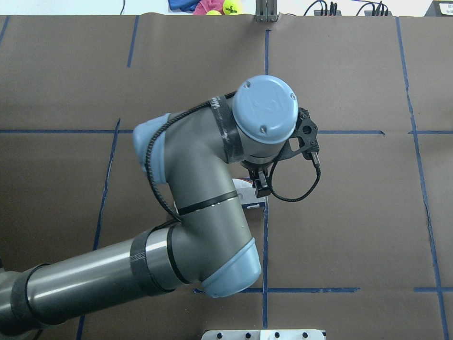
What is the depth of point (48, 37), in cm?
99.7
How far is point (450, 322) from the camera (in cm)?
73.5
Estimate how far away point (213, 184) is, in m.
0.381
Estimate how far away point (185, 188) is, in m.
0.379
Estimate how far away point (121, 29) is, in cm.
102.0
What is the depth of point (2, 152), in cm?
86.5
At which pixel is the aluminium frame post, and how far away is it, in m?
(265, 10), 0.990 m
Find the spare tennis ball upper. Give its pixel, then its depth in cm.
(230, 7), 112.4 cm
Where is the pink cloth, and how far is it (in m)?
(204, 6), 1.160 m
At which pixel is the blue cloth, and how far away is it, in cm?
(188, 5), 117.1 cm
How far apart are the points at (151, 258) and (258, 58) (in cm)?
74.1
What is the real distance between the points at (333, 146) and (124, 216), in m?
0.555
